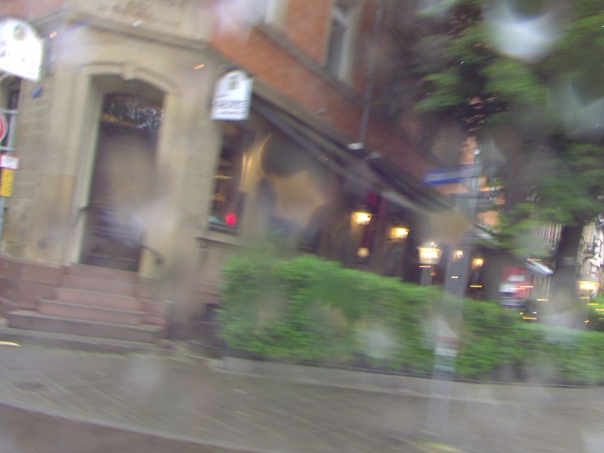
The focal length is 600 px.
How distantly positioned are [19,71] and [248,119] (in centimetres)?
343

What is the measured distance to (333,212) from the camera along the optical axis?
13872 mm

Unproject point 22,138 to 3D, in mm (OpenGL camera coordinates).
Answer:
(-4232, 1262, -10281)

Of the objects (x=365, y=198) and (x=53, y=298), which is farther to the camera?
(x=365, y=198)

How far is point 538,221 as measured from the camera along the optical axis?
9.27 metres

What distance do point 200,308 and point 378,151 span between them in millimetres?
7160

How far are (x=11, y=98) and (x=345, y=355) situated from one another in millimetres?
6267

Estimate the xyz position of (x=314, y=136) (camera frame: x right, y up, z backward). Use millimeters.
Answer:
(286, 1708, -12373)

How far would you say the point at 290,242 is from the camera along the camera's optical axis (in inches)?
495

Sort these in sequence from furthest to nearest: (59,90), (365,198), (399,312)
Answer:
1. (365,198)
2. (59,90)
3. (399,312)

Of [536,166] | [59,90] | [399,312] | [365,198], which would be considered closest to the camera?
[399,312]

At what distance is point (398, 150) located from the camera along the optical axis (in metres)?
16.6

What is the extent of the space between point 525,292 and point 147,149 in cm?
670

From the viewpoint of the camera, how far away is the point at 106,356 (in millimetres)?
8805

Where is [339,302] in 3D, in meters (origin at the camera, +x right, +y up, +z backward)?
(0.55, -1.04, -8.61)

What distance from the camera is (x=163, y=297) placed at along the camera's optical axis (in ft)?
32.0

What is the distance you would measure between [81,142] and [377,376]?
18.9ft

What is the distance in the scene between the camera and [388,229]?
16.5m

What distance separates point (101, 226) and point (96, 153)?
1136mm

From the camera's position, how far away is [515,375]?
370 inches

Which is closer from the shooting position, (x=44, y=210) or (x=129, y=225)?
(x=44, y=210)

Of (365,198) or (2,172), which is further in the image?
(365,198)

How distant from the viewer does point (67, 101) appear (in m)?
9.91
